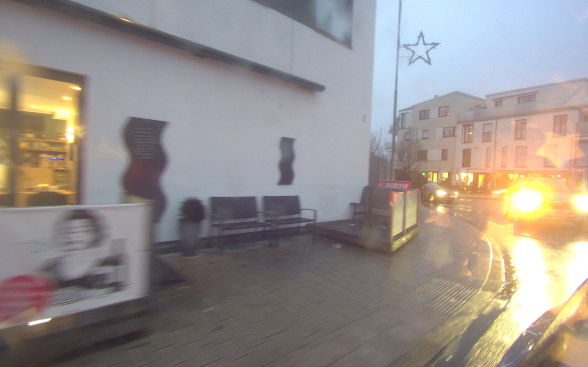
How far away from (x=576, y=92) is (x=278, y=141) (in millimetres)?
41872

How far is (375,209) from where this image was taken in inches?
341

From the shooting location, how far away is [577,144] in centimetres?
3174

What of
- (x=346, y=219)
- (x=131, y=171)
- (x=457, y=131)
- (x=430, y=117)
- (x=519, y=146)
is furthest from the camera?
(x=430, y=117)

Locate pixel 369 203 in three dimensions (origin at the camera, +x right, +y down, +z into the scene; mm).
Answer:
(2310, 672, 8894)

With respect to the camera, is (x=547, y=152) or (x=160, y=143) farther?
(x=547, y=152)

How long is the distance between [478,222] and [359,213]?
4990 mm

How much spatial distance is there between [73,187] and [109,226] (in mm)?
702

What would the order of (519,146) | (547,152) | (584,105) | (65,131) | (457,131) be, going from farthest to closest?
(457,131), (519,146), (547,152), (584,105), (65,131)

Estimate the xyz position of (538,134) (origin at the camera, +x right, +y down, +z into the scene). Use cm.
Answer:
(2837, -502, 3471)

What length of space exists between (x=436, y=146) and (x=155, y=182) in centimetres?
4710

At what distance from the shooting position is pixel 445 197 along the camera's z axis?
1984 centimetres

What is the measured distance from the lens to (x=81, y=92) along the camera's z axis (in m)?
4.19

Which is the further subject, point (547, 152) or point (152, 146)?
point (547, 152)

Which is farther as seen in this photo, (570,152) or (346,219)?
(570,152)

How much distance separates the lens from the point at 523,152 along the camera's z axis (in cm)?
3605

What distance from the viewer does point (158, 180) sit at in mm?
4855

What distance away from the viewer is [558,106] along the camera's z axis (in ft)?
109

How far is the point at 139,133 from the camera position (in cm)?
466

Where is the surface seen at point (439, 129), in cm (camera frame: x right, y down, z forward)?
(2204, -714, 4496)

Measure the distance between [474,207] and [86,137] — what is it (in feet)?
58.1

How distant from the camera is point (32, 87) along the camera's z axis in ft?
22.4

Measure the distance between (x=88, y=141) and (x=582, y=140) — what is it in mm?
38872
